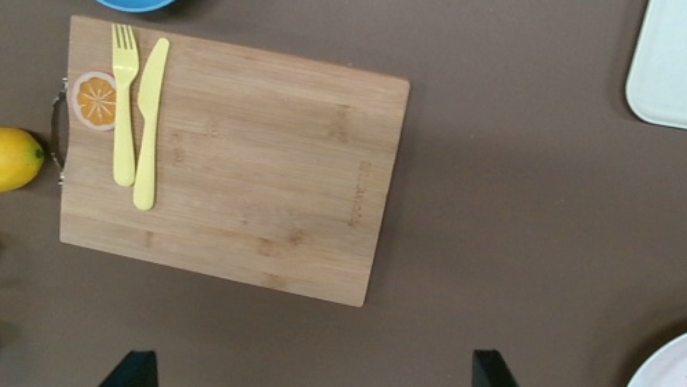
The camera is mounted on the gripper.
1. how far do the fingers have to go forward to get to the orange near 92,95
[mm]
approx. 367 mm
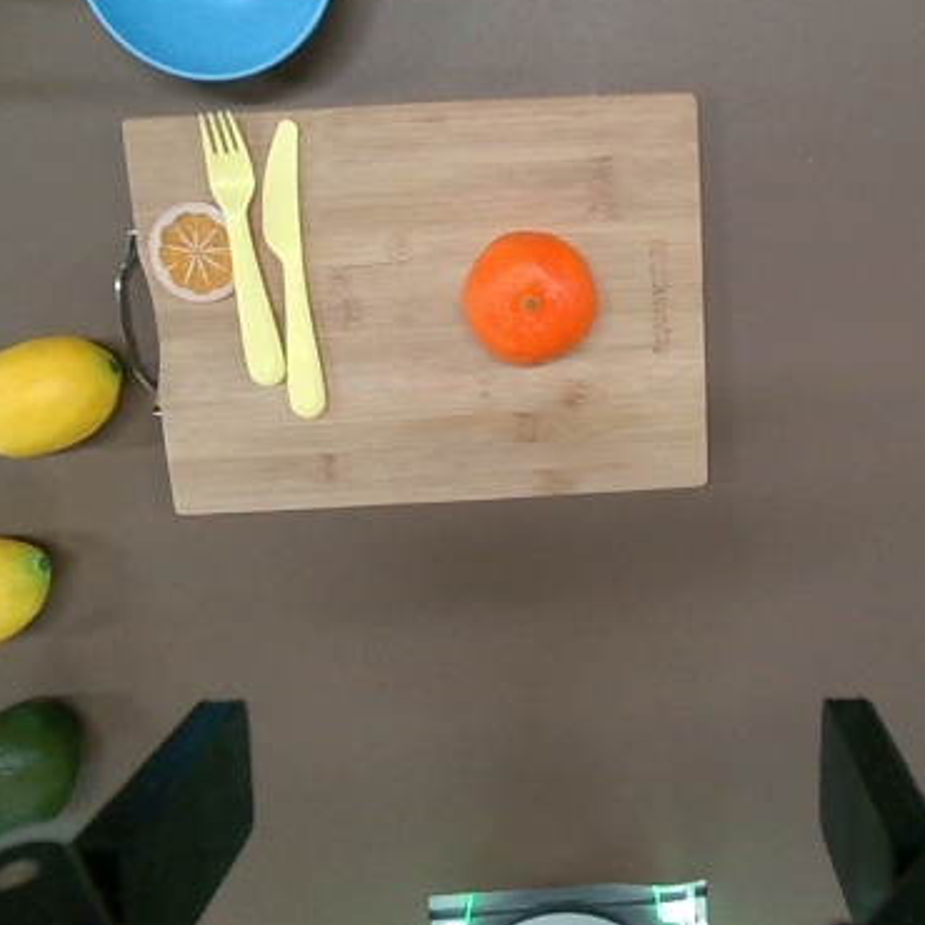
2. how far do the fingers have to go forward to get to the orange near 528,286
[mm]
approx. 363 mm
